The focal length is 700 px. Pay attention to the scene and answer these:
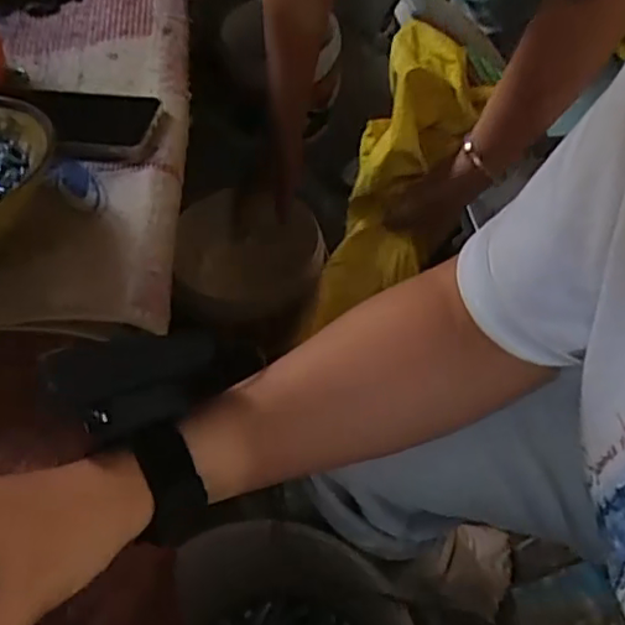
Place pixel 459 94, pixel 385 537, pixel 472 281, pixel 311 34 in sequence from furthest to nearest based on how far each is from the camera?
pixel 311 34 > pixel 459 94 > pixel 385 537 > pixel 472 281

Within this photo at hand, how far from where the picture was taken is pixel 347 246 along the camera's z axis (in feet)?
2.502

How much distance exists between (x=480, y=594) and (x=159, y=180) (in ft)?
1.657

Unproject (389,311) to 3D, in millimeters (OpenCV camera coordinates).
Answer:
(38, -1, 351)

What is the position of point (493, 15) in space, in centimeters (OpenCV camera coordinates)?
(23.5, -38.9, 92.8)

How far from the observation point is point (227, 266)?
2.985 feet

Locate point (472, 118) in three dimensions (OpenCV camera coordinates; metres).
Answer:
(0.150, -0.183, 0.667)

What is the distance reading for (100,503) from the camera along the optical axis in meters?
0.271

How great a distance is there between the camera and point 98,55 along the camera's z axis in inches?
25.19

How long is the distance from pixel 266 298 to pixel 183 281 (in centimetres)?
10.9

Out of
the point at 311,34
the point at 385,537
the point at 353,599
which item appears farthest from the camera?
the point at 311,34

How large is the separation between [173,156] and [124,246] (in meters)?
0.104

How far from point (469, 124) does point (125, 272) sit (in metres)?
0.377

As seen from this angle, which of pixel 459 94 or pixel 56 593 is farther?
pixel 459 94

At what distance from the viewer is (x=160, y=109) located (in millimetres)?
591

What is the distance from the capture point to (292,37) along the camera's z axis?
878mm

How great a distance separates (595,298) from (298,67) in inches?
29.42

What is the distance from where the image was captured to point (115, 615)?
0.371 metres

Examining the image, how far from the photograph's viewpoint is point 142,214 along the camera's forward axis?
1.629 ft

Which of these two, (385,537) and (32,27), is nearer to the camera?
(385,537)

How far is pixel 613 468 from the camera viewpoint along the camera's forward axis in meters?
0.316

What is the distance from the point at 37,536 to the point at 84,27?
553 mm
